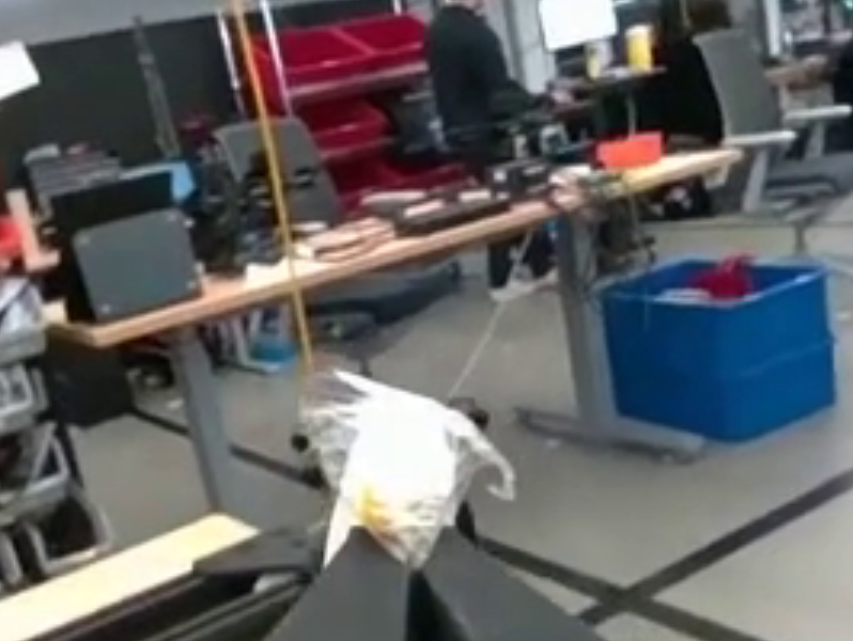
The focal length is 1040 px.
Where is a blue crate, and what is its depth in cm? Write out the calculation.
Pixel: (719, 363)
Opposite edges: (610, 350), (832, 350)
Apparent span = 832 - 610 = 222 px
Actual span ~ 58.9 cm
Distance from the camera = focal length * actual span / apparent span = 1040 * 58.9 / 222 = 275.9 cm
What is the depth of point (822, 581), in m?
2.042
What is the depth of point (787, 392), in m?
2.802
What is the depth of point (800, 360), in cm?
281.0
